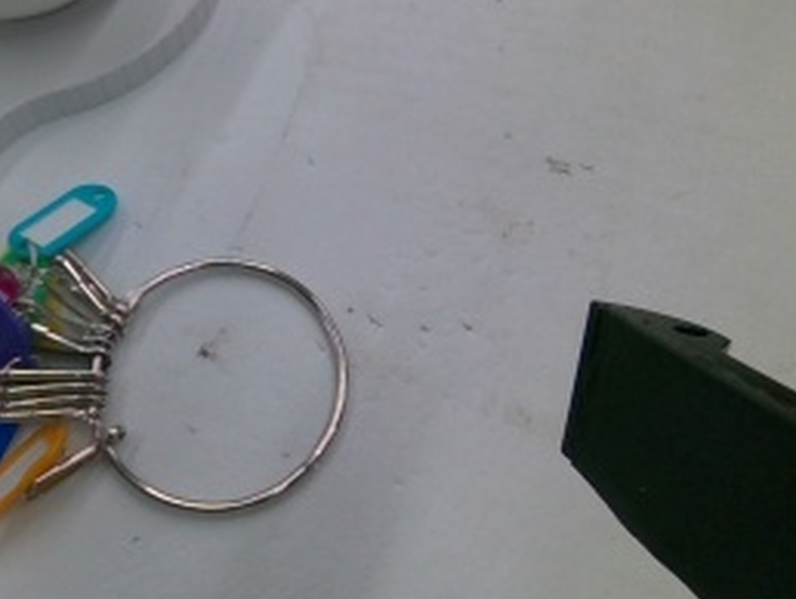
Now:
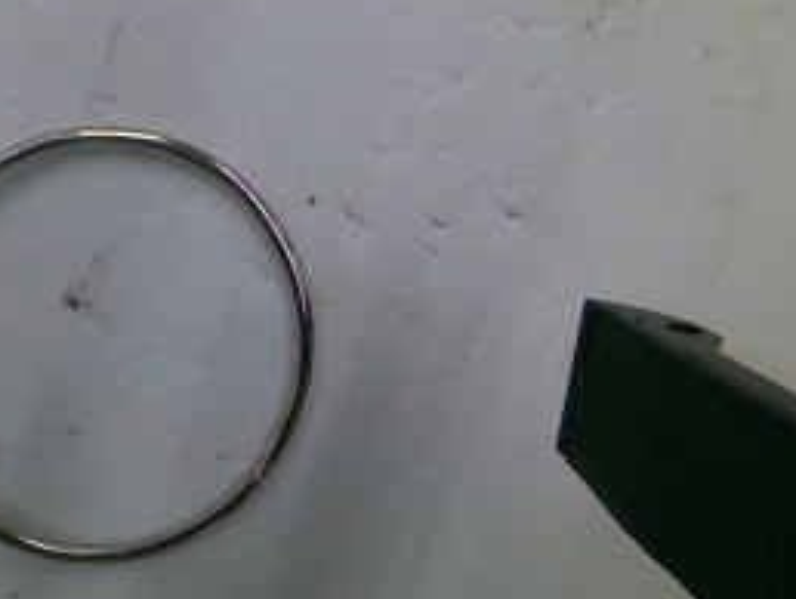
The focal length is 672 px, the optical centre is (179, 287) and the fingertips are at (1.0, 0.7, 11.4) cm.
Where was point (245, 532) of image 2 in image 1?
[296, 509]
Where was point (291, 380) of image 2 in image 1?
[333, 409]
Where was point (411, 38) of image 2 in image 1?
[407, 233]
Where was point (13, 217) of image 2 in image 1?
[177, 304]
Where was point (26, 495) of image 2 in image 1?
[156, 469]
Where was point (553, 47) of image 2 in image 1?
[485, 244]
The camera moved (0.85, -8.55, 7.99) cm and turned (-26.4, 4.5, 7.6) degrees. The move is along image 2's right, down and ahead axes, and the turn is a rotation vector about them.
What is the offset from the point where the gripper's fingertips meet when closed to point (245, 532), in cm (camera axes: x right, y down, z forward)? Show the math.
Match in image 1: (296, 509)
Lens distortion: small
Corrected for the turn = (296, 509) rotated by (26.4, -4.5, -7.6) degrees = (245, 178)
Parallax in y = 178 − 532 = -354 px
Pixels from centre = 178 − 287 = -109 px
Depth = (focal length × move down − pixels from centre × move ahead) ÷ parallax = (672 × (-8.55) − (-109) × 7.99) ÷ (-354) = (-5745.6 − (-870.91)) ÷ (-354) = -4874.69 ÷ (-354) = 13.8 cm
Right of the camera = (x − centre x) × depth ÷ focal length = (245 − 179) × 13.8 ÷ 672 = 1.4 cm
Down from the camera = (y − centre y) × depth ÷ focal length = (532 − 287) × 13.8 ÷ 672 = 5.0 cm
From the fingertips = (right, down, depth) − fingertips = (1.4, 5.0, 13.8) − (1.0, 0.7, 11.4) = (0.4, 4.3, 2.4) cm
Between the fingers? no
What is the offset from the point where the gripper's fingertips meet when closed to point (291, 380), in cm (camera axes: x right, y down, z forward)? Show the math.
Match in image 1: (333, 409)
Lens distortion: small
Corrected for the turn = (333, 409) rotated by (26.4, -4.5, -7.6) degrees = (275, 75)
Parallax in y = 75 − 380 = -305 px
Pixels from centre = 75 − 287 = -212 px
Depth = (focal length × move down − pixels from centre × move ahead) ÷ parallax = (672 × (-8.55) − (-212) × 7.99) ÷ (-305) = (-5745.6 − (-1693.88)) ÷ (-305) = -4051.72 ÷ (-305) = 13.3 cm
Right of the camera = (x − centre x) × depth ÷ focal length = (291 − 179) × 13.3 ÷ 672 = 2.2 cm
Down from the camera = (y − centre y) × depth ÷ focal length = (380 − 287) × 13.3 ÷ 672 = 1.8 cm
From the fingertips = (right, down, depth) − fingertips = (2.2, 1.8, 13.3) − (1.0, 0.7, 11.4) = (1.2, 1.1, 1.9) cm
Between the fingers? no
